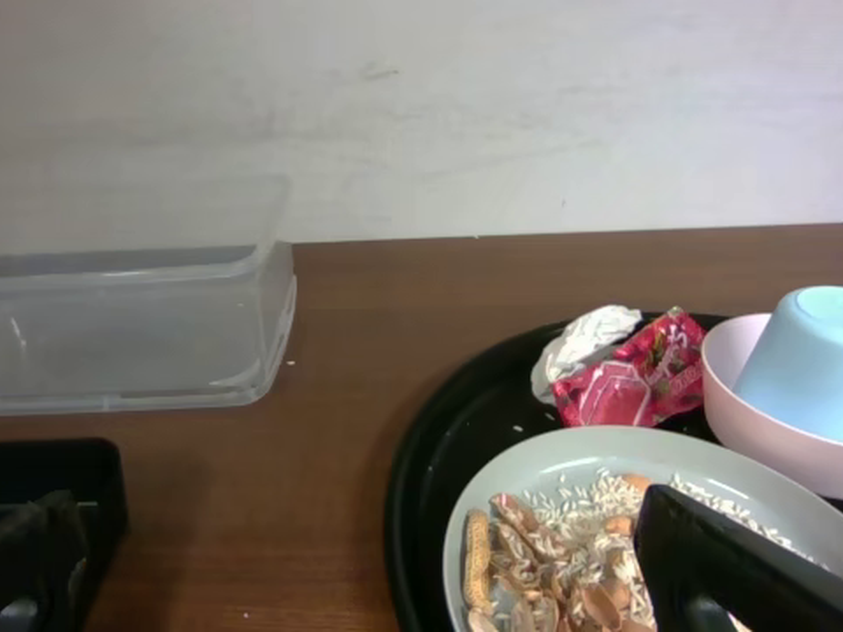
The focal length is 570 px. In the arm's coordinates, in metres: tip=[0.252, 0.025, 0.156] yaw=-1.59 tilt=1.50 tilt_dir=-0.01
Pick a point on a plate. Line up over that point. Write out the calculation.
Plate: pixel (518, 471)
Where the gripper would land: below the picture
Error right in the picture ≈ 0.072 m
Error up in the picture ≈ 0.157 m
Picture right, in the arm's axes = (cos(yaw), sin(yaw)) = (cos(-1.59), sin(-1.59)) = (-0.019, -1.000)
Picture up, in the arm's axes = (-sin(yaw), cos(yaw)) = (1.000, -0.019)
Move = error right · picture right + error up · picture up = 0.072 · (-0.019, -1.000) + 0.157 · (1.000, -0.019) = (0.156, -0.075) m
New position = tip + move = (0.252, 0.025) + (0.156, -0.075) = (0.408, -0.050) m
Distance to move = √(0.156² + (-0.075)²) = 0.173 m
Lined up before moving (within 0.02 m)? 0.173 ≥ 0.02, so no
